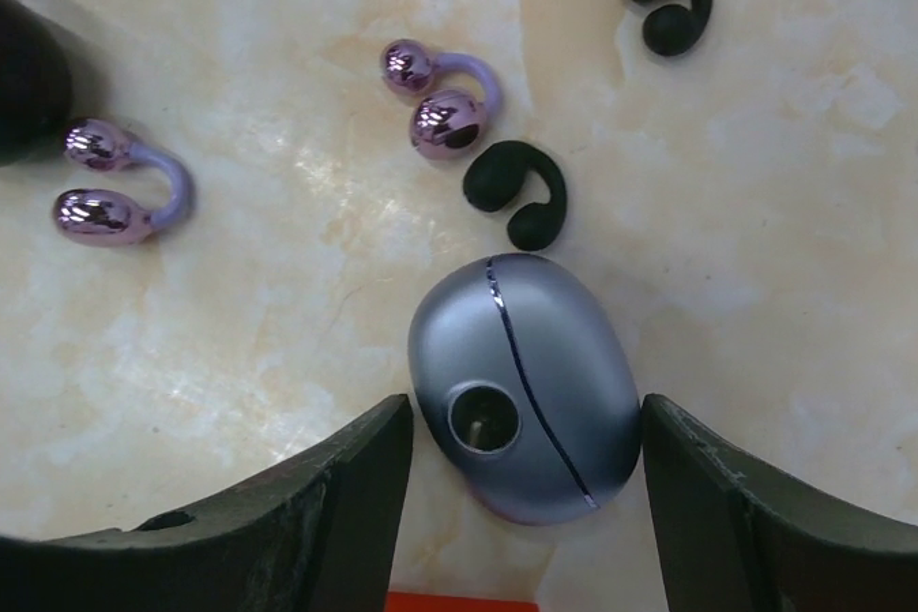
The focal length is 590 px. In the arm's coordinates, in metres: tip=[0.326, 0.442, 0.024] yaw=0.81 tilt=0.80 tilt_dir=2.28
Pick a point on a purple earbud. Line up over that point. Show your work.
Purple earbud: pixel (450, 116)
Where the gripper would land: (525, 412)
Gap right in the image ≈ -0.017 m
Gap up in the image ≈ 0.070 m
Image right, in the arm's axes = (cos(yaw), sin(yaw)) = (cos(0.81), sin(0.81)) = (0.689, 0.724)
Image up, in the arm's axes = (-sin(yaw), cos(yaw)) = (-0.724, 0.689)
Move = gap right × image right + gap up × image up = -0.017 × (0.689, 0.724) + 0.070 × (-0.724, 0.689) = (-0.062, 0.036) m
Target = tip + move = (0.326, 0.442) + (-0.062, 0.036) = (0.264, 0.478) m
Length of the move = √((-0.062)² + 0.036²) = 0.072 m
Already lined up (within 0.02 m)? 0.072 ≥ 0.02, so no
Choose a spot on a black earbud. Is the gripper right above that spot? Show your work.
Black earbud: pixel (499, 171)
Where the gripper would land: (525, 412)
Gap right in the image ≈ -0.007 m
Gap up in the image ≈ 0.060 m
Image right, in the arm's axes = (cos(yaw), sin(yaw)) = (cos(0.81), sin(0.81)) = (0.689, 0.724)
Image up, in the arm's axes = (-sin(yaw), cos(yaw)) = (-0.724, 0.689)
Move = gap right × image right + gap up × image up = -0.007 × (0.689, 0.724) + 0.060 × (-0.724, 0.689) = (-0.048, 0.036) m
Target = tip + move = (0.326, 0.442) + (-0.048, 0.036) = (0.278, 0.478) m
Length of the move = √((-0.048)² + 0.036²) = 0.060 m
Lined up (within 0.02 m)? 0.060 ≥ 0.02, so no
